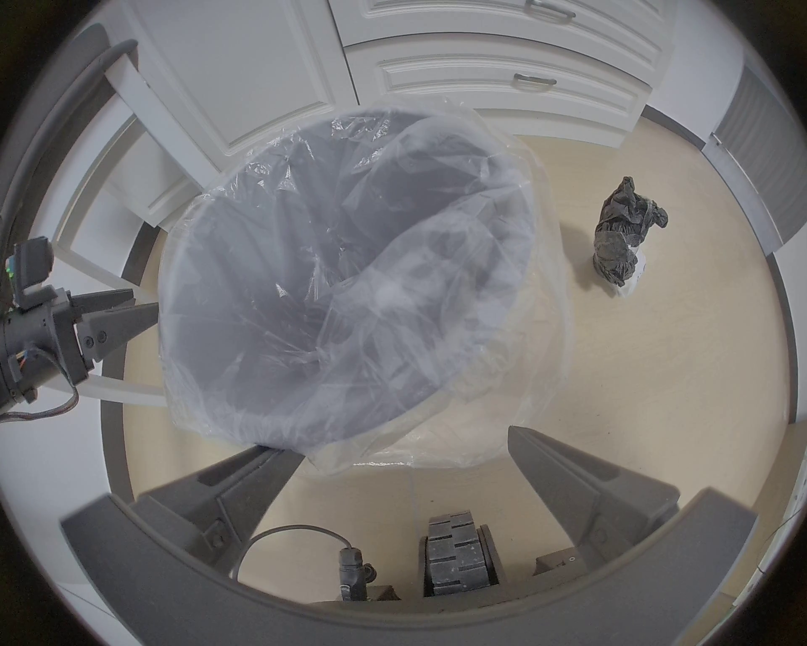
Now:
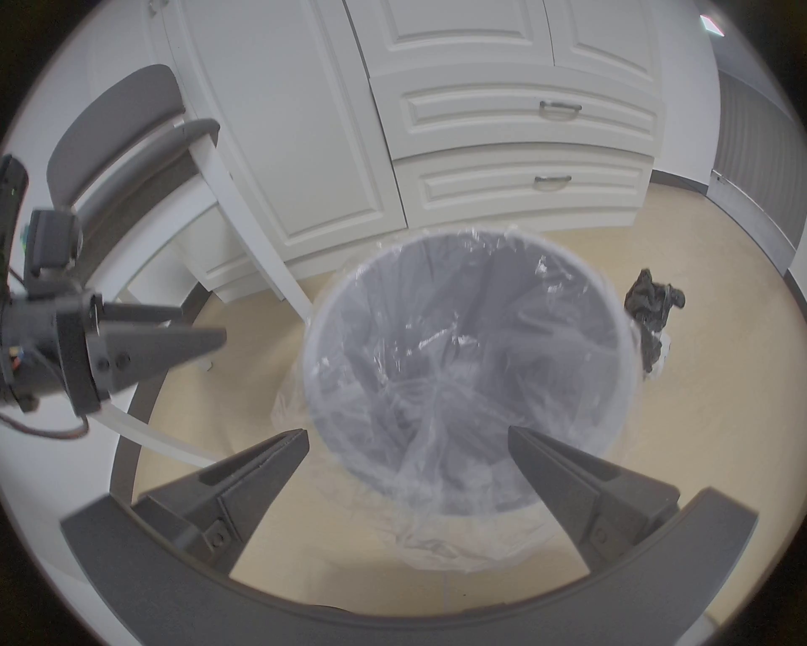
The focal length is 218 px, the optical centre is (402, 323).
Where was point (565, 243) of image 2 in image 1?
[542, 150]
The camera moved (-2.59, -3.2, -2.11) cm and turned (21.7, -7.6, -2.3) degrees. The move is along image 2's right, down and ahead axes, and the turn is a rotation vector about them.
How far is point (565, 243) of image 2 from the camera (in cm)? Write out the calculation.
In image 1: (542, 150)
Lens distortion: too large to triangulate
Depth ~ 50.9 cm
